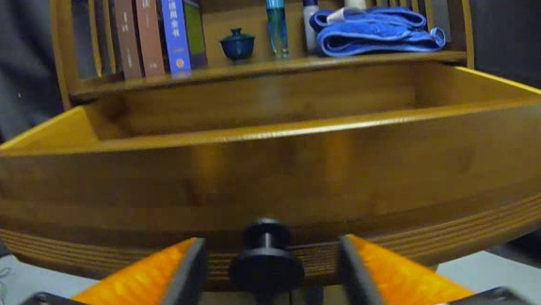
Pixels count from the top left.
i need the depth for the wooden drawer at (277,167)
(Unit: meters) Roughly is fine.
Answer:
approximately 0.16 m
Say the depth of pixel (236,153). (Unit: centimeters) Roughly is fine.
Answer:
approximately 16 cm
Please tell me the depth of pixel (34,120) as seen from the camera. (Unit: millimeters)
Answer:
approximately 1142 mm
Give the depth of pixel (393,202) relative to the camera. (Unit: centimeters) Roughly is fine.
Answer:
approximately 17 cm
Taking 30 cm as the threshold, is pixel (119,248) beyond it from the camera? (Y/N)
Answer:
N
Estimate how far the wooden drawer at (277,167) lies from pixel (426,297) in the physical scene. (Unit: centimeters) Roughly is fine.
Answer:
approximately 10 cm
